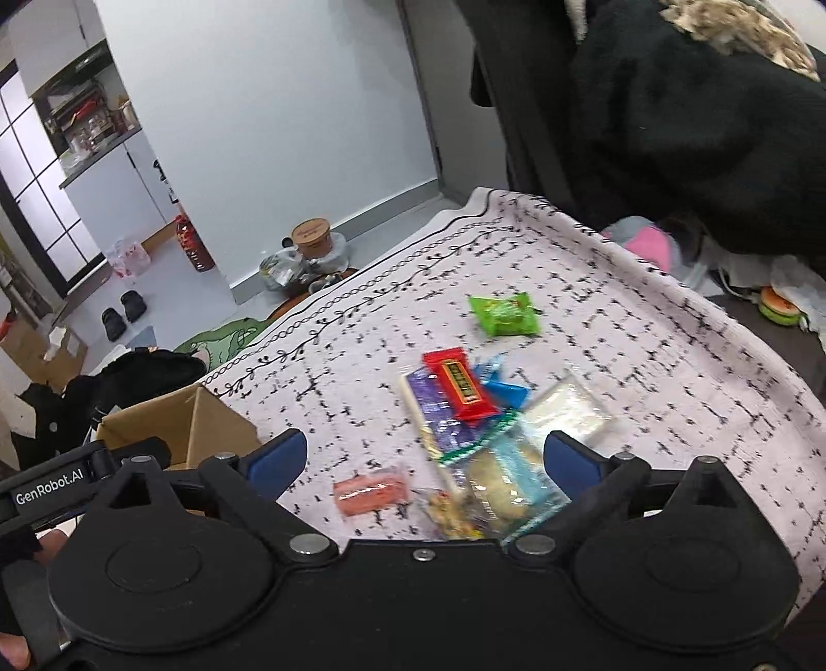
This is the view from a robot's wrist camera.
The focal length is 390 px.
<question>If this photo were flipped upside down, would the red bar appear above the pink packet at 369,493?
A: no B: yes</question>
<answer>A</answer>
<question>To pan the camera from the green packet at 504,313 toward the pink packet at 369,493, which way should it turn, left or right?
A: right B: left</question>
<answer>B</answer>
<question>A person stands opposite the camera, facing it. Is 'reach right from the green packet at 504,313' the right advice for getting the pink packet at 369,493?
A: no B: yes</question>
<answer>B</answer>
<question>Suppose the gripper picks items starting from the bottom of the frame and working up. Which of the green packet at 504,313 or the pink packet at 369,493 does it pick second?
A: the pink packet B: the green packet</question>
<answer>B</answer>
